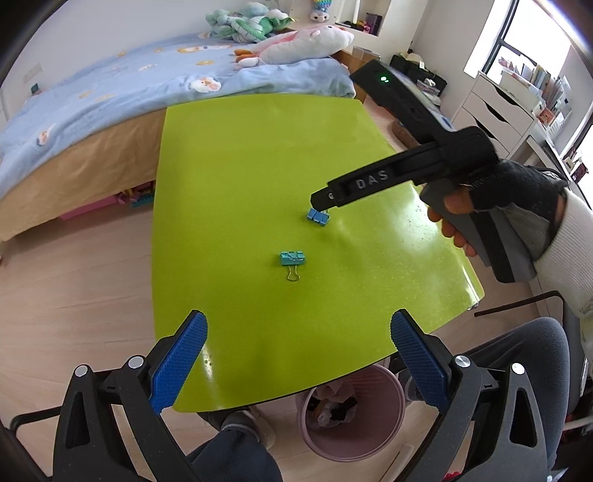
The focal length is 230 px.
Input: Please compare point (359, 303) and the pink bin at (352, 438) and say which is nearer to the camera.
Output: point (359, 303)
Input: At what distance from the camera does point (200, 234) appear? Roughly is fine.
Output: 252mm
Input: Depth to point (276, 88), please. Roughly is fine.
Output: 465mm
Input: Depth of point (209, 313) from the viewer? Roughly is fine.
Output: 212mm
